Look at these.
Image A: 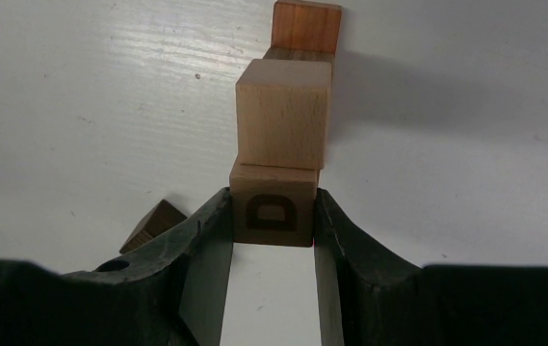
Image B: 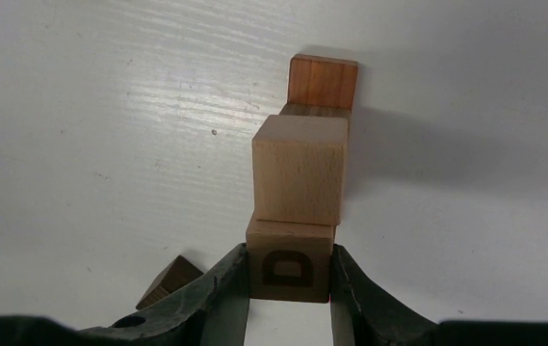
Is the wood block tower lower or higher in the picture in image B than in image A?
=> lower
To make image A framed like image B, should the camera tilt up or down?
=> up
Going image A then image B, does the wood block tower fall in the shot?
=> yes
